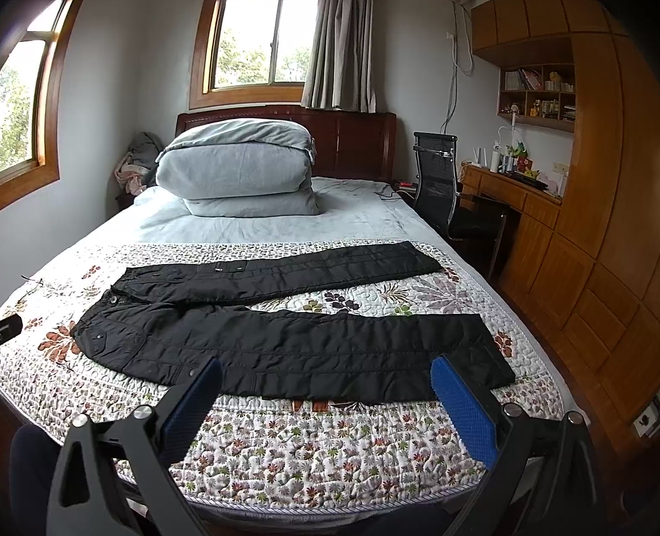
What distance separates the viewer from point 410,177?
83.37 inches

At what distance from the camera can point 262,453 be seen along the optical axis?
0.897ft

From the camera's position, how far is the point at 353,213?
118.1 cm

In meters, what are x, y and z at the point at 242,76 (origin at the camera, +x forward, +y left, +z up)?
(1.746, 0.762, 1.718)

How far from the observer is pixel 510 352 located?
432 millimetres

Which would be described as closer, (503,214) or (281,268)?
(281,268)

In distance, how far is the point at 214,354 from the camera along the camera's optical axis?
421mm

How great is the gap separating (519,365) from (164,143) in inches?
106.83

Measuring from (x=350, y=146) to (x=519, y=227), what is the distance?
141.3 cm

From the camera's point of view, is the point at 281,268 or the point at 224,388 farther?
the point at 281,268

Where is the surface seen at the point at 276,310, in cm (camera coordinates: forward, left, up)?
(55.4, 11.7, -9.2)

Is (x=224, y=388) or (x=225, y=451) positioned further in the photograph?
(x=224, y=388)

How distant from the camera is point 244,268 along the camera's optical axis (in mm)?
712

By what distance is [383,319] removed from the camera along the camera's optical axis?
528 millimetres

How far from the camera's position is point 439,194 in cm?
143.5

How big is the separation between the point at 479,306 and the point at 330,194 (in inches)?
43.14

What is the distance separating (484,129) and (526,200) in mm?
1090
